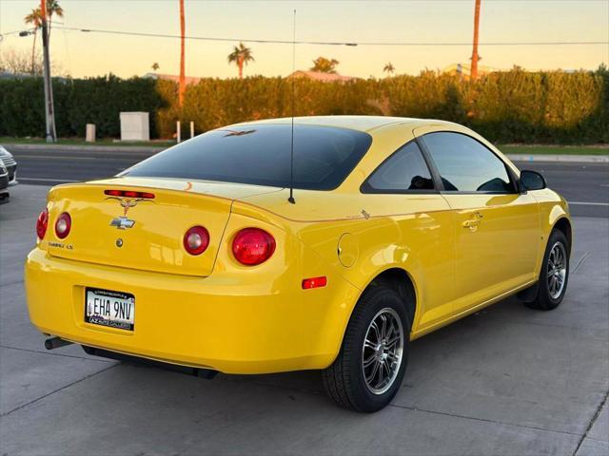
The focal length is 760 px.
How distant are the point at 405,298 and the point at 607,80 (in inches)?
1189

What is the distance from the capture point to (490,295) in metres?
5.23

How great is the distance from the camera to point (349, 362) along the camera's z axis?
387cm

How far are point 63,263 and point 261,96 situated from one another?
34.7 meters

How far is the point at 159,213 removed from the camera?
3635 millimetres

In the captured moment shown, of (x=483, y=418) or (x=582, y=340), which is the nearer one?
(x=483, y=418)

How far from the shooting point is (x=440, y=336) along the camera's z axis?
5520 millimetres

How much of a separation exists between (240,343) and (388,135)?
170 centimetres

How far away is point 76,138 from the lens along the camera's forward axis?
140ft

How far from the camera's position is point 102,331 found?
12.3ft

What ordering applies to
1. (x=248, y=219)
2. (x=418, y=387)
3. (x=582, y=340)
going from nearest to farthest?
1. (x=248, y=219)
2. (x=418, y=387)
3. (x=582, y=340)

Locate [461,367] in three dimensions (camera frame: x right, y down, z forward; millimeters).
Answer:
(992, 883, 4844)

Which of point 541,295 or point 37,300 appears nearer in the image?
point 37,300

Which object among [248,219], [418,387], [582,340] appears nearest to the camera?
[248,219]

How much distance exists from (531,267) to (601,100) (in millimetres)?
28195

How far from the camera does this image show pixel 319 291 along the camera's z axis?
3623 mm

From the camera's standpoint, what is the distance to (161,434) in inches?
150

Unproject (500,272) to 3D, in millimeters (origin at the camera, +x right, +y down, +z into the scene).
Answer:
(1357, 307, 5305)

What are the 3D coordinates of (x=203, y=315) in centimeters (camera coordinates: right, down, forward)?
(-46, 40, 346)

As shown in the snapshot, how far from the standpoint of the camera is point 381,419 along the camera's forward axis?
4012mm

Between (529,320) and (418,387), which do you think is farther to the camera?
(529,320)

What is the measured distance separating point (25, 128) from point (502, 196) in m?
41.4

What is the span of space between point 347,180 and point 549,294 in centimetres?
284
